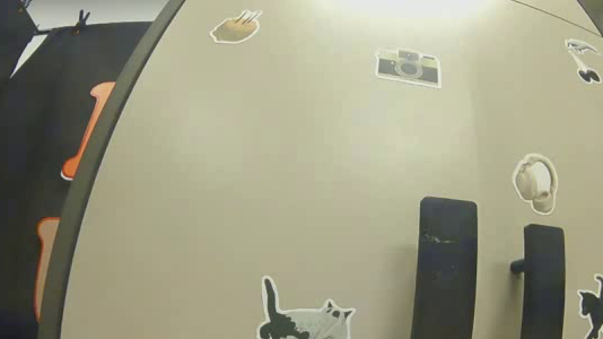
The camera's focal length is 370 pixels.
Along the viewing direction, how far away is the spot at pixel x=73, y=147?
Depth: 30.3 inches.
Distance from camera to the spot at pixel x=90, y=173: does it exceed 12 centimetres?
yes
